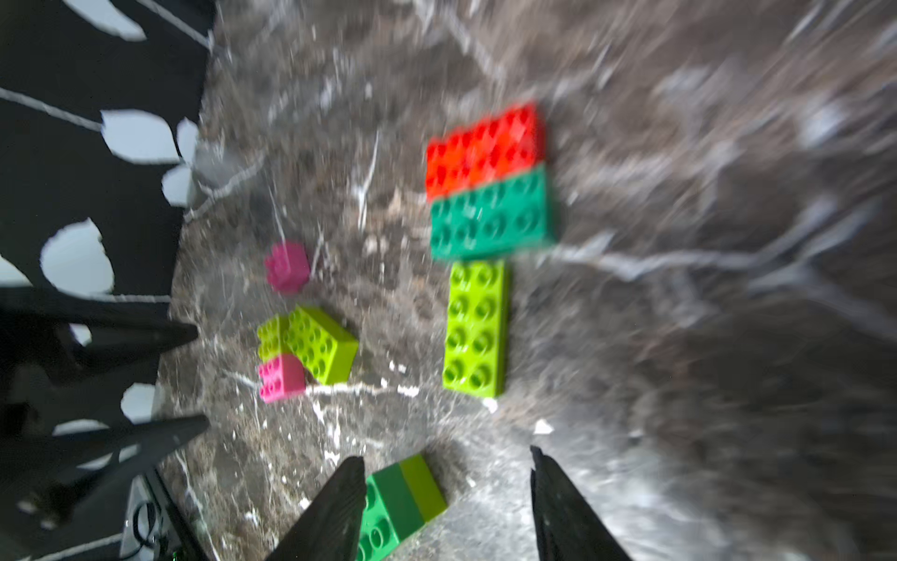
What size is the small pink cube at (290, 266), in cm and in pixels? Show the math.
Actual size: about 3.6 cm
Opposite edges: (267, 272), (308, 263)
Size in pixels = sqrt((308 - 267)^2 + (272 - 263)^2) = 42 px
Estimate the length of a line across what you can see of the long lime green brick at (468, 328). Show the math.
Actual size: about 3.2 cm
Opposite edges: (447, 327), (505, 330)
Size in pixels = sqrt((505 - 447)^2 + (330 - 327)^2) = 58 px
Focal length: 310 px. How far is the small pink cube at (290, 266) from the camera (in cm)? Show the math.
Distance from the camera = focal length * actual size / size in pixels = 310 * 3.6 / 42 = 26.6 cm
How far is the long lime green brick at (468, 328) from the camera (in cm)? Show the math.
Distance from the camera = focal length * actual size / size in pixels = 310 * 3.2 / 58 = 17.1 cm
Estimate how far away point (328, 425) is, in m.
0.24
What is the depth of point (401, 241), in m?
0.22
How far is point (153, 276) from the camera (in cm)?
53.8
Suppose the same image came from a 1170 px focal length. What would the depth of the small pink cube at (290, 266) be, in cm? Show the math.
Distance from the camera = focal length * actual size / size in pixels = 1170 * 3.6 / 42 = 100.3 cm
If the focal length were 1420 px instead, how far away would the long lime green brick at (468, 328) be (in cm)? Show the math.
Distance from the camera = focal length * actual size / size in pixels = 1420 * 3.2 / 58 = 78.3 cm
